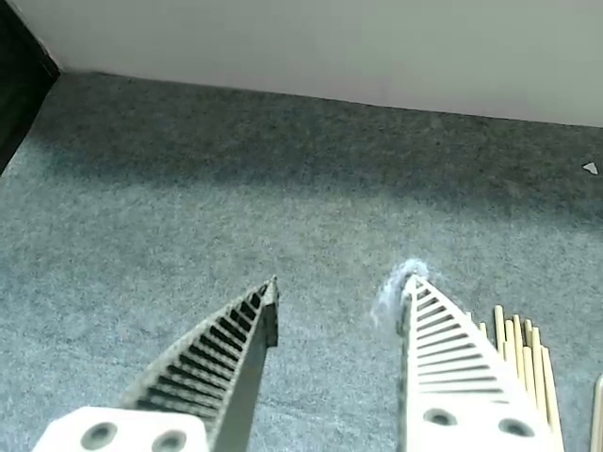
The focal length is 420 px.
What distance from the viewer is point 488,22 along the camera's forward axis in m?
0.320

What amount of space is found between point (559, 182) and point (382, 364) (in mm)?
219

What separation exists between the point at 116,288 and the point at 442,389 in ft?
1.129

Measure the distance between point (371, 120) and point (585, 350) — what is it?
0.859 ft

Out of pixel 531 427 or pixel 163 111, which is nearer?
pixel 531 427

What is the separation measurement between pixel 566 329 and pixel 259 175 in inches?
11.09

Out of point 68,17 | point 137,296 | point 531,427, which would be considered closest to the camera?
point 531,427

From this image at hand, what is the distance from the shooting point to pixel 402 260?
35.2 cm

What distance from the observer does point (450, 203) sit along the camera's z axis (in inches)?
14.54

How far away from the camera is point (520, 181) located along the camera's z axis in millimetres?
370

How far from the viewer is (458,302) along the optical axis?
0.332 meters

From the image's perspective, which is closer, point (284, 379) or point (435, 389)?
point (435, 389)

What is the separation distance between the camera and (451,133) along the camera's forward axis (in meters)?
0.400

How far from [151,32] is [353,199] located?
0.256 meters

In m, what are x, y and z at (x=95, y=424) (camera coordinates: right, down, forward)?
(-0.036, 0.035, 0.074)

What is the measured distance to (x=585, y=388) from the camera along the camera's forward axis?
29.7 cm

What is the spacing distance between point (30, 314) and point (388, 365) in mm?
306

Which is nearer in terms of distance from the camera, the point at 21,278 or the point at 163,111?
the point at 21,278

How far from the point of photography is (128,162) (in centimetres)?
43.1

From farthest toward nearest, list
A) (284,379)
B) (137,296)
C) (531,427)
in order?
1. (137,296)
2. (284,379)
3. (531,427)

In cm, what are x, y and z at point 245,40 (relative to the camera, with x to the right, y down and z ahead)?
(-5.2, -17.2, 39.7)

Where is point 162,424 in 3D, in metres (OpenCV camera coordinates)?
(-0.024, 0.034, 0.074)

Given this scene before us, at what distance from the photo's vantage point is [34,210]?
41.8cm
